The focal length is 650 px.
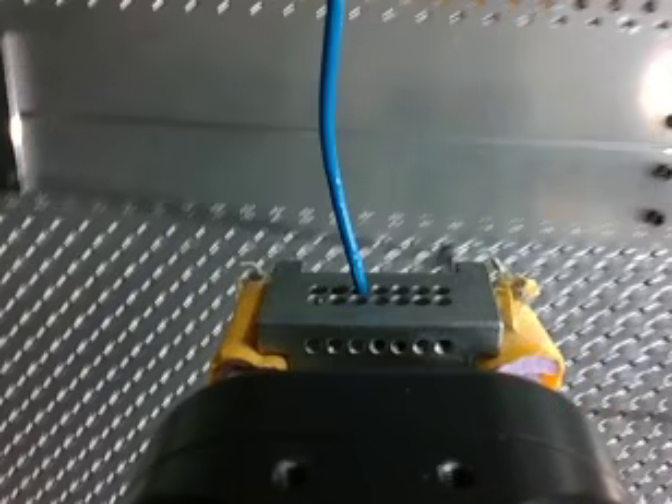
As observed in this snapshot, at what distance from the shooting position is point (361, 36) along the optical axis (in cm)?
39.9

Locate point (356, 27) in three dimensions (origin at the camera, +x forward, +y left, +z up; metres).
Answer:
(0.398, -0.013, 0.136)

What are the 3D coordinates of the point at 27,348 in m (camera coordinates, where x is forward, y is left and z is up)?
(0.496, 0.226, -0.071)

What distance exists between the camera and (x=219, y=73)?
1.365ft

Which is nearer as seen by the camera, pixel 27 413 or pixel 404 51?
pixel 404 51

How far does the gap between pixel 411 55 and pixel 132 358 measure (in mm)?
292

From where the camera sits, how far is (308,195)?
1.426ft

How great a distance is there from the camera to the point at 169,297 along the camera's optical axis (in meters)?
0.469

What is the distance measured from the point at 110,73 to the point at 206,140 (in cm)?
7.1

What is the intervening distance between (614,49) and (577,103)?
0.037m

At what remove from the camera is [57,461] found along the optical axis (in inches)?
20.62

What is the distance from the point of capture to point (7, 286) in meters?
0.480

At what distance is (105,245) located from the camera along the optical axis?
0.462 metres

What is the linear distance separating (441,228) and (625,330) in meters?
0.147

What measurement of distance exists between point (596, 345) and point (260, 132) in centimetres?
27.1

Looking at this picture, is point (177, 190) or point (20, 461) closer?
point (177, 190)

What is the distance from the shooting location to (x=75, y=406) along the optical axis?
506 millimetres

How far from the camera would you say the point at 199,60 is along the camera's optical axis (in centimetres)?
41.5

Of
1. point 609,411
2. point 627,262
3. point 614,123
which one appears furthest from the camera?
point 609,411

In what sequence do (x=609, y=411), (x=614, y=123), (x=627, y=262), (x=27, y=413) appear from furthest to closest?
(x=27, y=413) > (x=609, y=411) > (x=627, y=262) > (x=614, y=123)

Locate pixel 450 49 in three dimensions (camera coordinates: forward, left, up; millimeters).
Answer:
(395, -70, 123)

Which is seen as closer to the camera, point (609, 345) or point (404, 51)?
point (404, 51)

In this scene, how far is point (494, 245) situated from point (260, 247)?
158 millimetres
